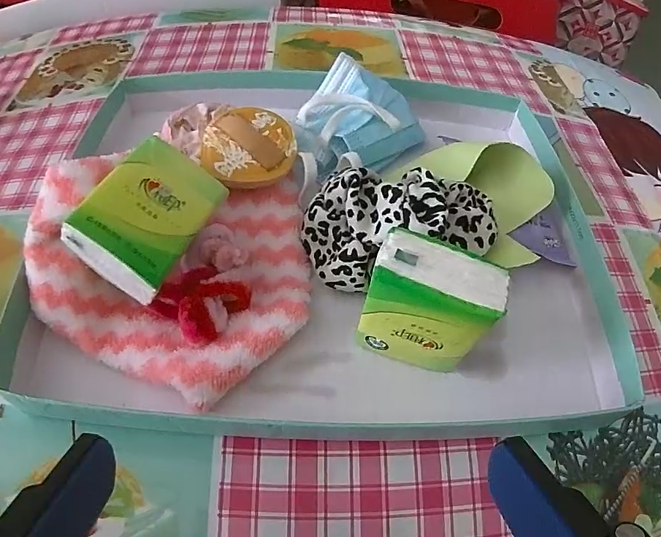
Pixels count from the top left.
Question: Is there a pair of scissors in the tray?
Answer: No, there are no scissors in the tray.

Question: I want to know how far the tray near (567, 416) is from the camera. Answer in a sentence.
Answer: From the viewpoint of this photo, the tray near (567, 416) is 0.158 meters away.

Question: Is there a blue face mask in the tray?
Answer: Yes, there is.

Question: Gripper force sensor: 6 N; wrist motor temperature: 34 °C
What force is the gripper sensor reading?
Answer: 6 N

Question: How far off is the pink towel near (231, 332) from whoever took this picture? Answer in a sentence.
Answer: The camera sees the pink towel near (231, 332) at a depth of 0.181 meters.

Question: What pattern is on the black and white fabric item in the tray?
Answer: Leopard-style spots

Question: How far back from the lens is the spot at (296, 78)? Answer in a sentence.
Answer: The distance from the camera to the spot at (296, 78) is 0.286 meters.

